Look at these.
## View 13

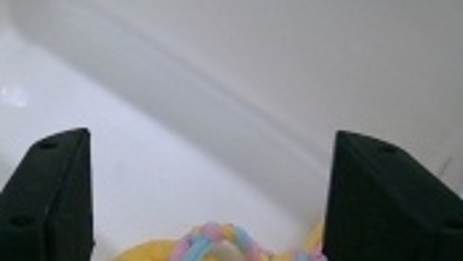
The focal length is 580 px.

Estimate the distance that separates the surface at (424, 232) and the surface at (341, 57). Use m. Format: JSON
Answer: {"value_m": 0.202}
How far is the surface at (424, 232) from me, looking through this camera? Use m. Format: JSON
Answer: {"value_m": 0.077}
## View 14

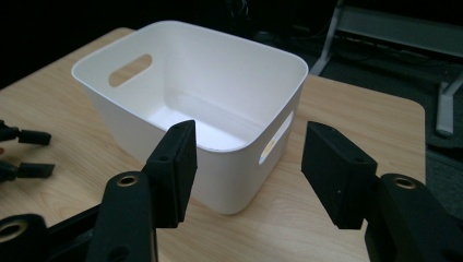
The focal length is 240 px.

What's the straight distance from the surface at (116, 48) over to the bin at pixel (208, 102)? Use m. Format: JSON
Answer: {"value_m": 0.173}
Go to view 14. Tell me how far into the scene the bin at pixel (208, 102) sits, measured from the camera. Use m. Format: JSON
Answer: {"value_m": 0.441}
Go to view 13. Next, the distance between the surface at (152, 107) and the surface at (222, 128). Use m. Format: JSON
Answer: {"value_m": 0.041}
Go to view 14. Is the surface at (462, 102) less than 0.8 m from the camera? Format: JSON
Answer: {"value": false}
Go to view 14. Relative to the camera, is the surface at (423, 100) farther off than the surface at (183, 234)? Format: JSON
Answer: {"value": true}
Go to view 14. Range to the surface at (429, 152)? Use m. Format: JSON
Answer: {"value_m": 1.117}
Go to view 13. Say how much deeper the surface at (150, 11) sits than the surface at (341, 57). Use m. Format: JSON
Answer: {"value_m": 0.060}
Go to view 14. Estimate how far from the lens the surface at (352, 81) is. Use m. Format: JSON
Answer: {"value_m": 1.507}
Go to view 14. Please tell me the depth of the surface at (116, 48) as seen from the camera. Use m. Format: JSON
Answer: {"value_m": 0.336}
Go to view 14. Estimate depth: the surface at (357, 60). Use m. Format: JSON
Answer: {"value_m": 1.671}
